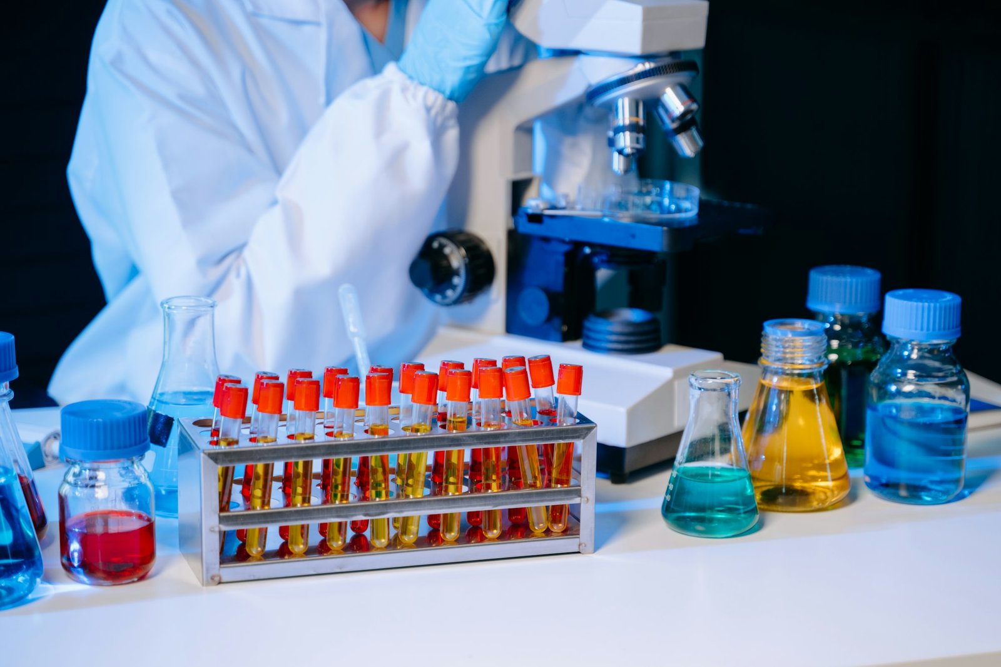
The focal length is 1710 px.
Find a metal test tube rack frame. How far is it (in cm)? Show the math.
Pixel: (214, 522)
Opposite edges: (178, 507), (593, 492)
Apparent span = √((593 - 178)² + (507 - 492)²) = 415 px
True span ≈ 25.3 cm
Depth = focal length × true span / apparent span = 1710 × 25.3 / 415 = 104.2 cm
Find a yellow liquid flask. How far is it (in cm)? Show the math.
Pixel: (794, 422)
Opposite edges: (788, 320), (798, 510)
Apparent span = √((798 - 788)² + (510 - 320)²) = 190 px
True span ≈ 12.8 cm
Depth = focal length × true span / apparent span = 1710 × 12.8 / 190 = 115.2 cm
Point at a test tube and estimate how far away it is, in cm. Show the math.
Pixel: (378, 461)
Opposite edges: (378, 373), (380, 547)
Apparent span = √((380 - 378)² + (547 - 373)²) = 174 px
True span ≈ 10.7 cm
Depth = focal length × true span / apparent span = 1710 × 10.7 / 174 = 105.2 cm
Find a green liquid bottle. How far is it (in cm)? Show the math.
Pixel: (849, 346)
Opposite edges: (843, 265), (855, 466)
Apparent span = √((855 - 843)² + (466 - 265)²) = 201 px
True span ≈ 14.9 cm
Depth = focal length × true span / apparent span = 1710 × 14.9 / 201 = 126.8 cm
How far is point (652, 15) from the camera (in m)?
1.218
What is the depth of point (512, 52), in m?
1.373
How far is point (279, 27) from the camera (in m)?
1.439
